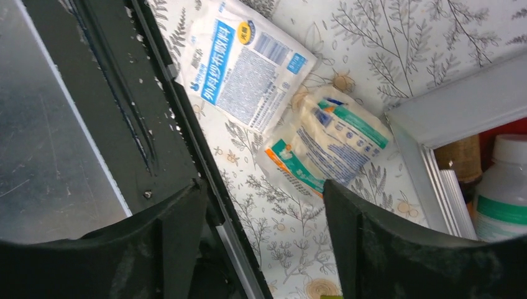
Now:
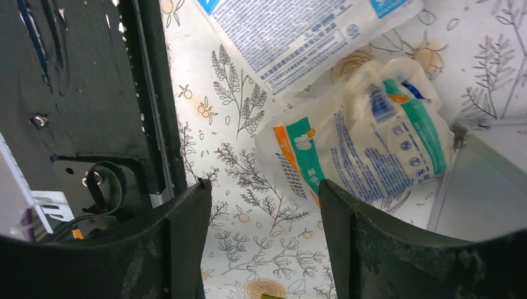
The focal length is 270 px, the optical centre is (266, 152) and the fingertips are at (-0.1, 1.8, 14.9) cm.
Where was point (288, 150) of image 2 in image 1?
[279, 162]
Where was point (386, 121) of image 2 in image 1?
[330, 125]
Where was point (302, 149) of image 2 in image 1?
[287, 159]
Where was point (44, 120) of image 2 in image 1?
[150, 193]
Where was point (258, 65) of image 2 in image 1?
[247, 120]
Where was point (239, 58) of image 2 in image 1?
[237, 121]
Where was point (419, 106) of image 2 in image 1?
[342, 109]
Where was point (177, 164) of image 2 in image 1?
[228, 201]
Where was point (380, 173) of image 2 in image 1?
[344, 158]
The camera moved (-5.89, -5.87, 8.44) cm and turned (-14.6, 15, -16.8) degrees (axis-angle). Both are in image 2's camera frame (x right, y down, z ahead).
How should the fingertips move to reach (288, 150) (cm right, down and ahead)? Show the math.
Match in image 1: (279, 162)
Lens distortion: small
Corrected for the turn = (279, 162) rotated by (14.6, -15, 16.8) degrees = (214, 85)
Disparity in x = 214 − 288 = -74 px
Pixels from centre = 214 − 266 = -52 px
Depth = (focal length × move right − pixels from centre × move ahead) / disparity = (270 × (-5.89) − (-52) × 8.44) / (-74) = (-1590.3 − (-438.88)) / (-74) = -1151.42 / (-74) = 15.6 cm
Right of the camera = (x − centre x) × depth / focal length = (288 − 266) × 15.6 / 270 = 1.3 cm
Down from the camera = (y − centre y) × depth / focal length = (150 − 152) × 15.6 / 270 = -0.1 cm
From the fingertips = (right, down, depth) − fingertips = (1.3, -0.1, 15.6) − (-0.1, 1.8, 14.9) = (1.4, -1.9, 0.7) cm
Between the fingers? no
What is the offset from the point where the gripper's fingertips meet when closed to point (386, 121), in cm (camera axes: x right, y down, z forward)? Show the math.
Match in image 1: (330, 125)
Lens distortion: small
Corrected for the turn = (330, 125) rotated by (14.6, -15, 16.8) degrees = (276, 65)
Disparity in x = 276 − 386 = -110 px
Pixels from centre = 276 − 266 = 10 px
Depth = (focal length × move right − pixels from centre × move ahead) / disparity = (270 × (-5.89) − 10 × 8.44) / (-110) = (-1590.3 − 84.4) / (-110) = -1674.7 / (-110) = 15.2 cm
Right of the camera ≈ 6.9 cm
Down from the camera ≈ -1.7 cm
From the fingertips = (right, down, depth) − fingertips = (6.9, -1.7, 15.2) − (-0.1, 1.8, 14.9) = (7.0, -3.5, 0.3) cm
Between the fingers? no
